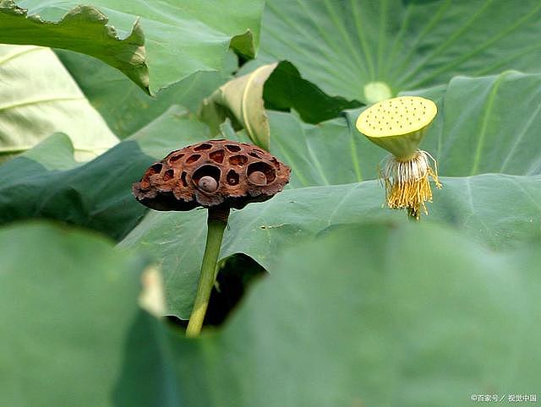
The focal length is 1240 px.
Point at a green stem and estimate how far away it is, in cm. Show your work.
Pixel: (208, 267)
Endpoints: (193, 336), (221, 208)
Apparent size = √((221 - 193)² + (336 - 208)²) = 131 px
Actual size ≈ 8.8 cm
Depth = focal length × actual size / apparent size = 1240 × 8.8 / 131 = 83.3 cm
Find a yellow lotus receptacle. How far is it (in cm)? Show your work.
Pixel: (403, 149)
Endpoints: (393, 98), (417, 219)
Apparent size = √((417 - 393)² + (219 - 98)²) = 123 px
Actual size ≈ 8.8 cm
Depth = focal length × actual size / apparent size = 1240 × 8.8 / 123 = 88.7 cm
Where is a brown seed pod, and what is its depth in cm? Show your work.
Pixel: (212, 176)
Endpoints: (133, 187), (288, 168)
Apparent size = √((288 - 133)² + (187 - 168)²) = 156 px
Actual size ≈ 10.3 cm
Depth = focal length × actual size / apparent size = 1240 × 10.3 / 156 = 81.9 cm
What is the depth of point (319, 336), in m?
0.581
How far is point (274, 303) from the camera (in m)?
0.578
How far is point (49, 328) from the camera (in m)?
0.588
